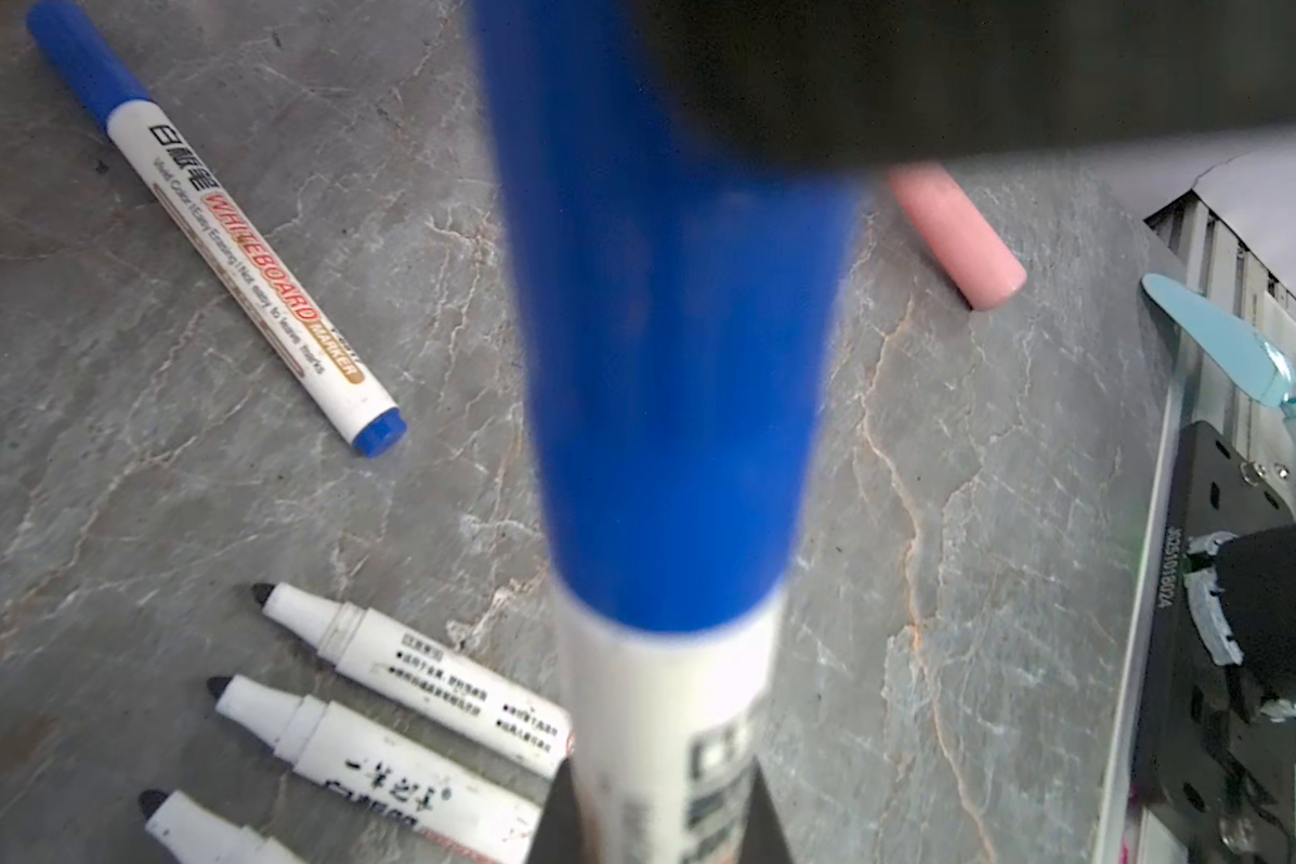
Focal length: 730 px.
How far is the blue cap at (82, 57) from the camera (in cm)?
18.4
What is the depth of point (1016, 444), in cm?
30.5
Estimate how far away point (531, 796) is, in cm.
17.1
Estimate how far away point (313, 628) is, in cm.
15.7
